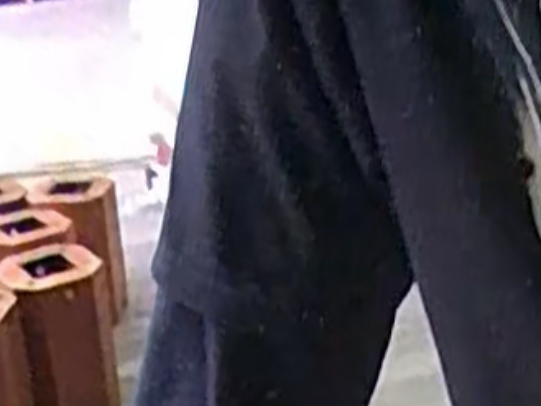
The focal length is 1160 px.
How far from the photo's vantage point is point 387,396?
1.146 m

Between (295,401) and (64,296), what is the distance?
58.6cm

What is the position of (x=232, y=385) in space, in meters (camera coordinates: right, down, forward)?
(-0.020, 0.096, 0.613)

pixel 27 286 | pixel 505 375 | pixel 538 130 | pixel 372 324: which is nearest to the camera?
pixel 538 130

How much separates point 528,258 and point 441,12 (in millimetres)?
108

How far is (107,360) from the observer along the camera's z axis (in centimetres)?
118.0

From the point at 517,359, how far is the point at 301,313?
12.0cm

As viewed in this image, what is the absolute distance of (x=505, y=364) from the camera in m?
0.496

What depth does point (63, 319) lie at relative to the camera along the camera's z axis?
1.158 meters

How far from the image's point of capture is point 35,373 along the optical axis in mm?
1069

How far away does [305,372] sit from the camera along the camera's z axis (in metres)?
0.595

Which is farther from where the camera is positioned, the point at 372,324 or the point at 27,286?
the point at 27,286

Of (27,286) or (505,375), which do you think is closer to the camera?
(505,375)

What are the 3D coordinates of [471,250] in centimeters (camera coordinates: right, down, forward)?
(8.3, 2.0, 49.2)

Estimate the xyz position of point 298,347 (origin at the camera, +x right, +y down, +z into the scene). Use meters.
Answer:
(0.014, 0.073, 0.588)

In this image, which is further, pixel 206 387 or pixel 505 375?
pixel 206 387

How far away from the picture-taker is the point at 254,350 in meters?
0.598

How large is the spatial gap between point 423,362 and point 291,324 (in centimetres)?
57.5

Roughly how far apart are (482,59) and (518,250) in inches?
3.50

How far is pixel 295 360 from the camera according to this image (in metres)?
0.592

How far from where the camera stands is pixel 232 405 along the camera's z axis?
0.616 m

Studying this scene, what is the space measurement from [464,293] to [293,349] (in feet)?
0.370

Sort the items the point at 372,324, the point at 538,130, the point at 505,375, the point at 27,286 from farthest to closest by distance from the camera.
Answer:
the point at 27,286 > the point at 372,324 > the point at 505,375 > the point at 538,130
